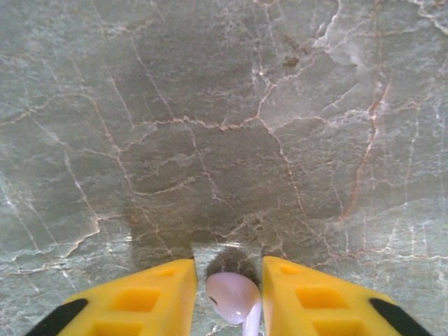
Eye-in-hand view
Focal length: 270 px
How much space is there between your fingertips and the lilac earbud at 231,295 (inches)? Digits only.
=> 0.3
